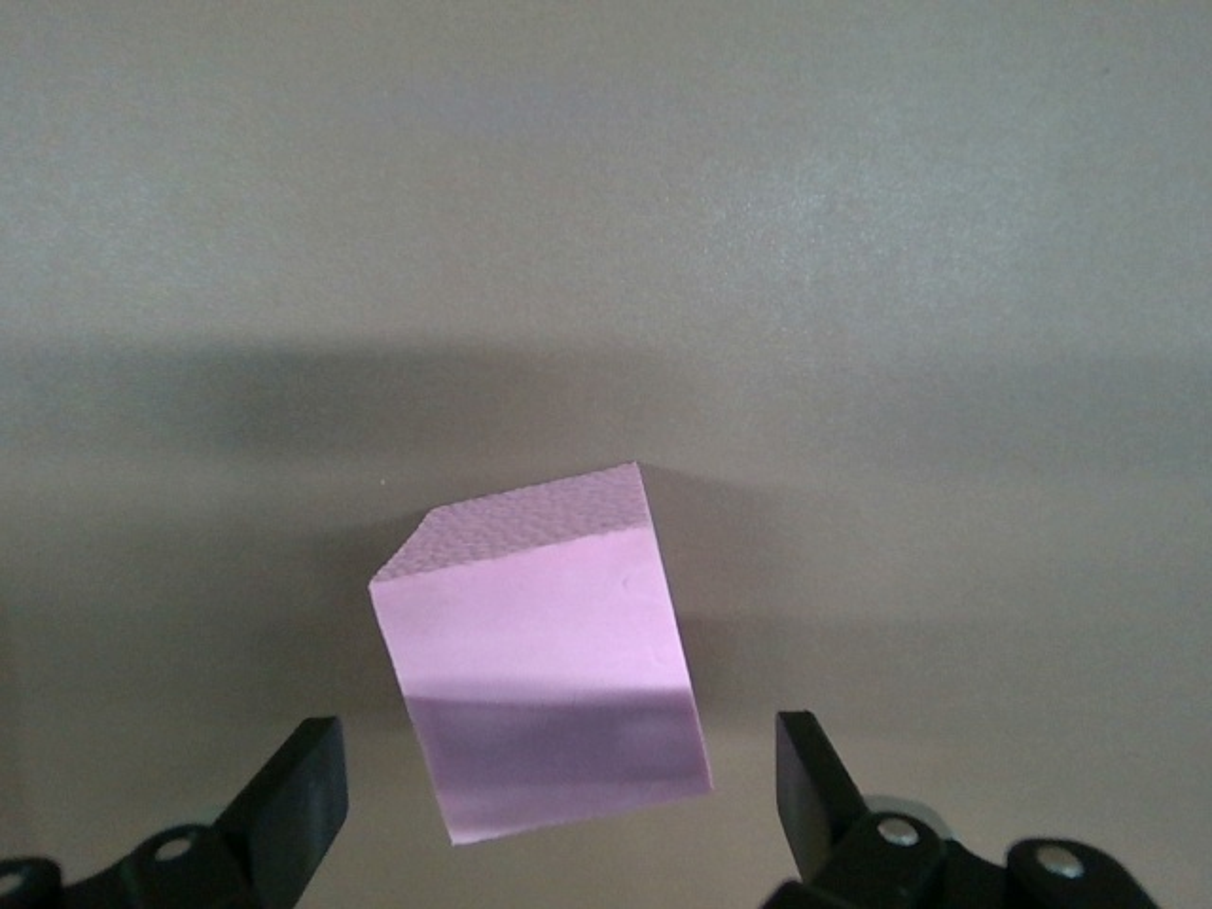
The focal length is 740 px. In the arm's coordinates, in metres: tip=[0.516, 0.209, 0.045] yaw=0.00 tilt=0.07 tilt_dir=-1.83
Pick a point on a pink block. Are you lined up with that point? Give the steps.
Pink block: pixel (523, 606)
Spot straight below the gripper: (562, 724)
Offset right in the image ≈ -0.006 m
Offset up in the image ≈ 0.033 m
Image right, in the arm's axes = (cos(yaw), sin(yaw)) = (cos(0.00), sin(0.00)) = (1.000, 0.000)
Image up, in the arm's axes = (-sin(yaw), cos(yaw)) = (0.000, 1.000)
Move = offset right × image right + offset up × image up = -0.006 × (1.000, 0.000) + 0.033 × (0.000, 1.000) = (-0.006, 0.033) m
New position = tip + move = (0.516, 0.209) + (-0.006, 0.033) = (0.510, 0.242) m
Length of the move = √((-0.006)² + 0.033²) = 0.034 m
Lined up (within 0.02 m)? 0.034 ≥ 0.02, so no
